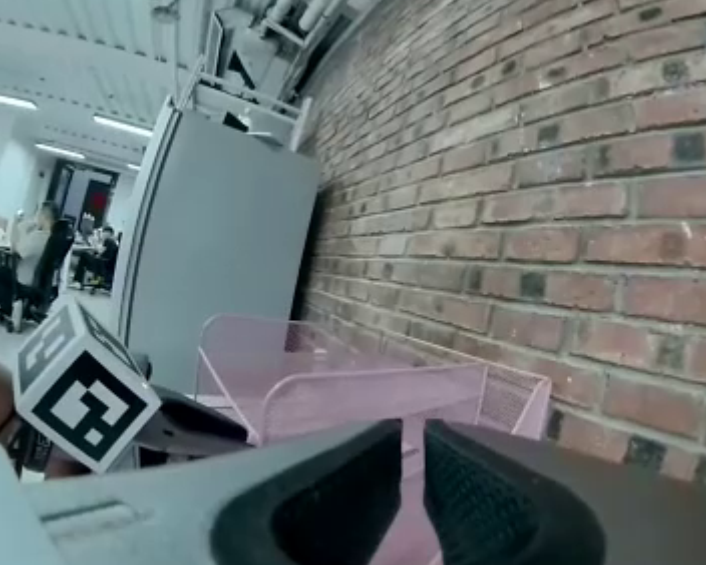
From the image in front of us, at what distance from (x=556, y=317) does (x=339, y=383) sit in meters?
0.284

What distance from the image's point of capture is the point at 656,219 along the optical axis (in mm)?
230

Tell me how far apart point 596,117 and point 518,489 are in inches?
18.47

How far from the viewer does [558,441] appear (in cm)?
29.6

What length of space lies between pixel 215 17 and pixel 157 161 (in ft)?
5.678

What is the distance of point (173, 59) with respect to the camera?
8.115 feet

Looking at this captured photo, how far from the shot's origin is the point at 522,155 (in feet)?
1.339

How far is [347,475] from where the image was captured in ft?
0.259

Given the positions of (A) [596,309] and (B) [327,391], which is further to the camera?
(A) [596,309]

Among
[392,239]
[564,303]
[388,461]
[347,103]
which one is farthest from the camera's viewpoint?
[347,103]

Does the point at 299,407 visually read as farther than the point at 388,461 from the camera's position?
Yes

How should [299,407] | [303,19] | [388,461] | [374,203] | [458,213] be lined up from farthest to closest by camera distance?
[303,19] → [374,203] → [458,213] → [299,407] → [388,461]

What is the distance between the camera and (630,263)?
0.836 feet

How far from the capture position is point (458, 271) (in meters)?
0.497

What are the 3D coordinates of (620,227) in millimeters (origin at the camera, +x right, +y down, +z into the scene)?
(311, -64, 268)

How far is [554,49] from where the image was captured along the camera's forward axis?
36.2 cm

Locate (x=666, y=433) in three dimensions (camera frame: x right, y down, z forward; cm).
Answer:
(30.9, 16.3, 19.1)

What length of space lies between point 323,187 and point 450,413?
40.96 inches

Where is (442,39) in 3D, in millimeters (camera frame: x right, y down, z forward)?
(216, -663, 660)

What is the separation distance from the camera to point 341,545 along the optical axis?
0.076 metres

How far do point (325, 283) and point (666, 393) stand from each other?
35.21 inches

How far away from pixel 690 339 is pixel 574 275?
0.156 metres

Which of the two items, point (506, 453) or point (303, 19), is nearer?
point (506, 453)
